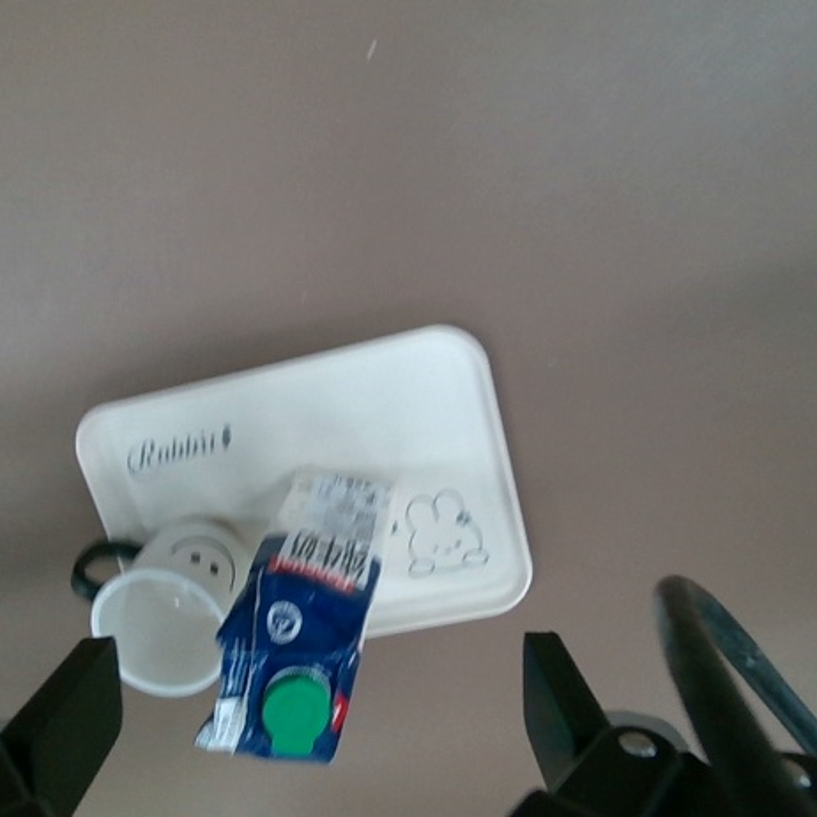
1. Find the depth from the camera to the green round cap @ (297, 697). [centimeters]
~32.7 centimeters.
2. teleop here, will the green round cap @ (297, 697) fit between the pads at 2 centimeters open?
No.
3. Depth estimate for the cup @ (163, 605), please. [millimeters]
~504 millimeters.
